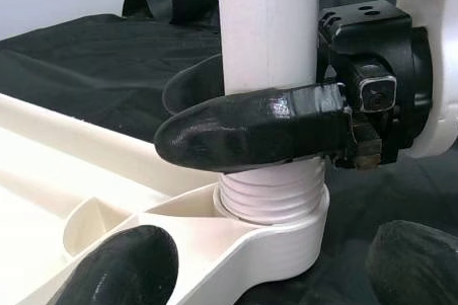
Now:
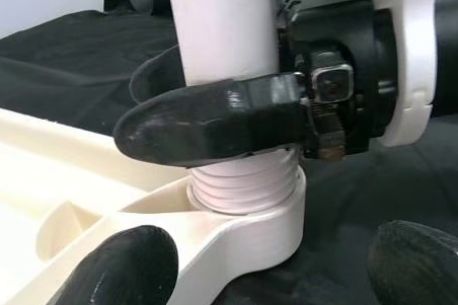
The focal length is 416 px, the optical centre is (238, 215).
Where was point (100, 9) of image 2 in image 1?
[119, 14]
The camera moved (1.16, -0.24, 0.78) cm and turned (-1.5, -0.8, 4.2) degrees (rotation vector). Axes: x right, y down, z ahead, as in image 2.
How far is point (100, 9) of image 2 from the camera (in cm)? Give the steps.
In image 1: (119, 14)
Lens distortion: small
With the camera's turn undone = (119, 14) rotated by (1.5, 0.8, -4.2) degrees = (109, 10)
Parallax in x = 109 - 100 = 9 px, too small to triangulate
Depth by eye ≈ 66.3 cm
